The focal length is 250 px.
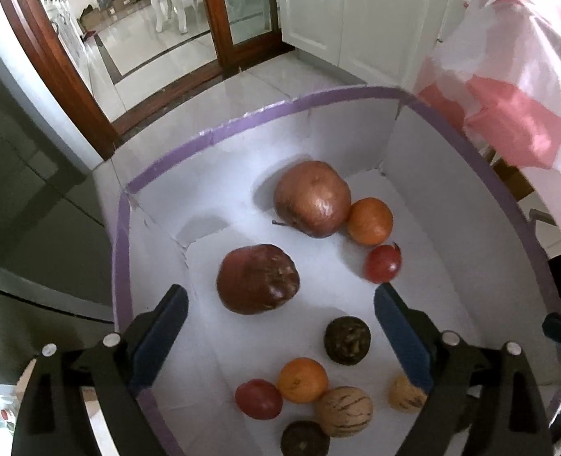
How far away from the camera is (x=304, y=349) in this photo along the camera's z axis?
20.2 centimetres

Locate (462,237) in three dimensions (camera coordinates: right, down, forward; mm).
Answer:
(164, 10, 184)

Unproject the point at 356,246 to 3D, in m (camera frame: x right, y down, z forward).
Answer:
(0.074, 0.018, 0.237)

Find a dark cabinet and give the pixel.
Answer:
[17, 179]

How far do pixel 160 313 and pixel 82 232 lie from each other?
33.68 inches

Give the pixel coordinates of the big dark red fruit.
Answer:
(257, 280)

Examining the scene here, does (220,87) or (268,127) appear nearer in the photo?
(268,127)

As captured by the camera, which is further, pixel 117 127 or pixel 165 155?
pixel 117 127

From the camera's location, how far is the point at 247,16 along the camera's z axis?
98.1 centimetres

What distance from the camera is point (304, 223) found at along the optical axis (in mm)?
205

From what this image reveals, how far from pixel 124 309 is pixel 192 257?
0.126m

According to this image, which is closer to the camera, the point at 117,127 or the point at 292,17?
the point at 292,17

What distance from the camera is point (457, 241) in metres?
0.192

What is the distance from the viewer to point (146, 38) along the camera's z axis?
1.591m

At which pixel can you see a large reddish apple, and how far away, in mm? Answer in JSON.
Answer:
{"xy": [313, 198], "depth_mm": 197}

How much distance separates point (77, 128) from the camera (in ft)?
2.480

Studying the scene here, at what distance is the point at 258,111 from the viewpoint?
16.5 centimetres

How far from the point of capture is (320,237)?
0.218m

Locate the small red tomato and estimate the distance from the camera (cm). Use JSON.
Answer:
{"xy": [382, 263], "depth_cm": 20.4}

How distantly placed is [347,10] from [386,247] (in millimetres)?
938

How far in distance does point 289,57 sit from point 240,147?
1.303 meters
